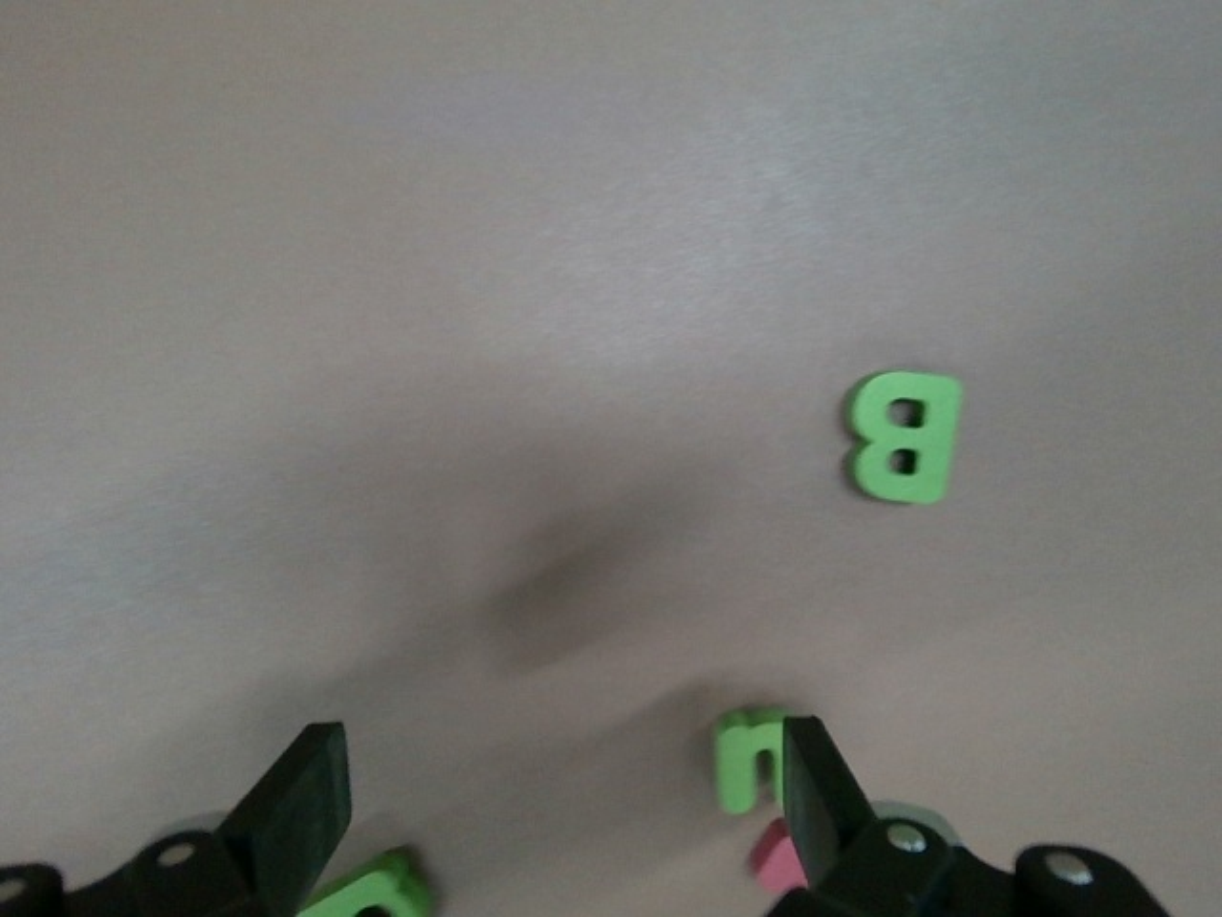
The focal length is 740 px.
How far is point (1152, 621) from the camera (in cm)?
19.2
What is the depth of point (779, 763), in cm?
19.0
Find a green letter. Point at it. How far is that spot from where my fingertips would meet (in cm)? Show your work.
Where the fingertips would meet: pixel (566, 730), depth ≈ 16.4 cm
Green letter: pixel (902, 459), depth ≈ 18.3 cm
Ahead = object depth − fingertip depth = 18.3 − 16.4 = 1.9 cm
Right of the fingertips ≈ 8.2 cm
Down from the fingertips ≈ -6.0 cm
Total distance = √(ahead² + right² + down²) = √(1.9² + 8.2² + (-6.0)²) = 10.3 cm
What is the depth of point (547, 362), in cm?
17.9
